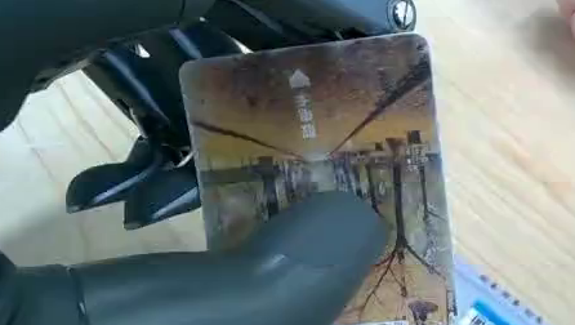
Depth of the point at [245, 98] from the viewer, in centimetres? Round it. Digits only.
13
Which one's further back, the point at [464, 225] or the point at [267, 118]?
point at [464, 225]
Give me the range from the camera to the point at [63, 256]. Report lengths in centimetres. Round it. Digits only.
21
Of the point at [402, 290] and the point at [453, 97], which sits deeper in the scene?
point at [453, 97]
